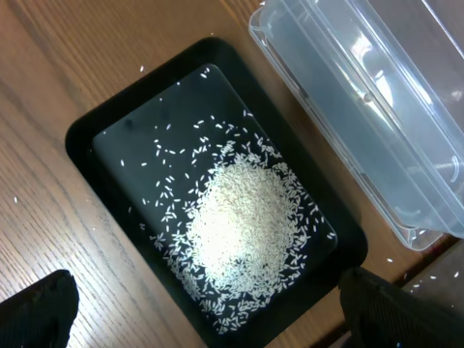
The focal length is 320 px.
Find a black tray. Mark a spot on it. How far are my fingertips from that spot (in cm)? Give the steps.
Where the fingertips would meet: pixel (203, 285), depth: about 9.5 cm
Black tray: pixel (159, 102), depth: about 33.1 cm
Ahead = object depth - fingertip depth = 33.1 - 9.5 = 23.6 cm
Right of the fingertips: about -4.8 cm
Down from the fingertips: about -10.9 cm
Distance = sqrt(ahead^2 + right^2 + down^2) = sqrt(23.6^2 + (-4.8)^2 + (-10.9)^2) = 26.4 cm
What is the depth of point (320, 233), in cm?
34.4
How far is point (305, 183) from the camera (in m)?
0.34
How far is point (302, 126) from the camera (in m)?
0.35
